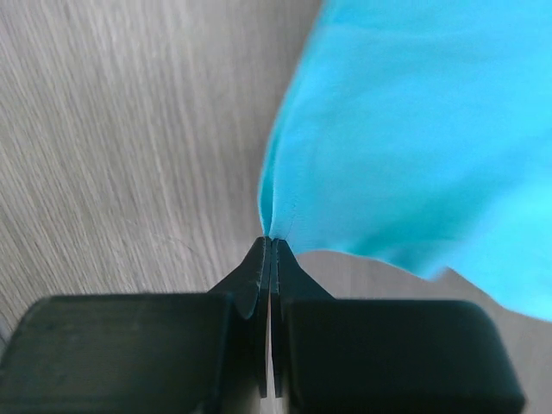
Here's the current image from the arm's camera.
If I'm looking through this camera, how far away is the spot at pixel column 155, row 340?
Approx. 3.2 cm
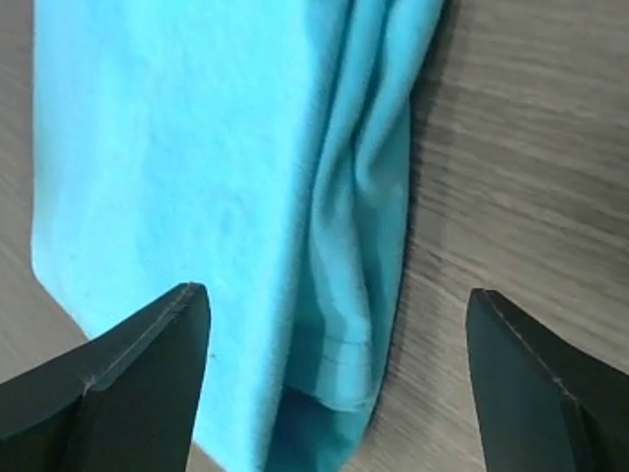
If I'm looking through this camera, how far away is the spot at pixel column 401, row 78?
Approx. 18.3 cm
